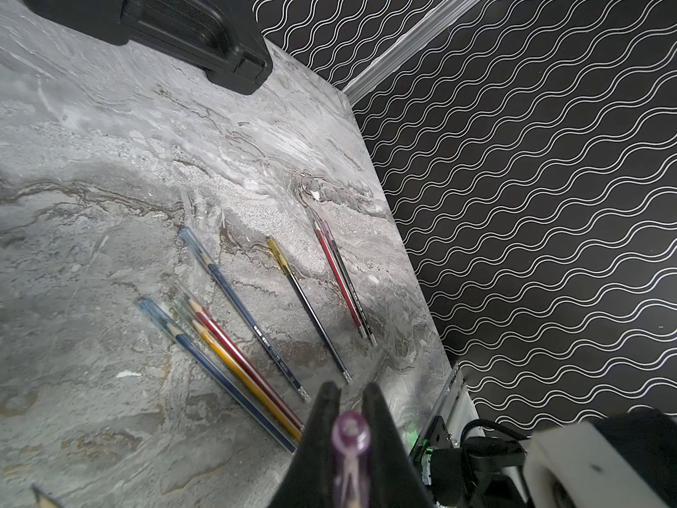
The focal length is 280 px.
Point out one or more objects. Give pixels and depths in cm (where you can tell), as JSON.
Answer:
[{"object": "yellowish cap", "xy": [278, 252], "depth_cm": 35.4}, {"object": "purple see-through cap", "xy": [352, 432]}]

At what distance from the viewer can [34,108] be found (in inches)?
8.60

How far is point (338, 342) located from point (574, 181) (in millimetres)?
534

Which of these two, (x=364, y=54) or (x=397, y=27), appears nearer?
(x=397, y=27)

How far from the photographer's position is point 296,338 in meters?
0.34

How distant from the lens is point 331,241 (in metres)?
0.45

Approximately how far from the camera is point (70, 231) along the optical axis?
211mm

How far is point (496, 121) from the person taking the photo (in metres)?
0.60

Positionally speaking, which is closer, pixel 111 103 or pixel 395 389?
pixel 111 103

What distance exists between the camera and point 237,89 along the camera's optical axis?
39.3 centimetres

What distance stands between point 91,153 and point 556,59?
756 millimetres

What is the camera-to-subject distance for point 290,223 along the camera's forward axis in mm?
395

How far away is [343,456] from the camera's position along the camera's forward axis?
7.3 cm

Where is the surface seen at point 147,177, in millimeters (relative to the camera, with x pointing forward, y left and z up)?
(267, 173, 66)

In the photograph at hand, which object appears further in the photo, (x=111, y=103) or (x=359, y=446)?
(x=111, y=103)

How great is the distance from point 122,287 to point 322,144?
415mm

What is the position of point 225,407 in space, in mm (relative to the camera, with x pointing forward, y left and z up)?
(252, 95, -121)

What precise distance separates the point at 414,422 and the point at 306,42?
0.73 metres
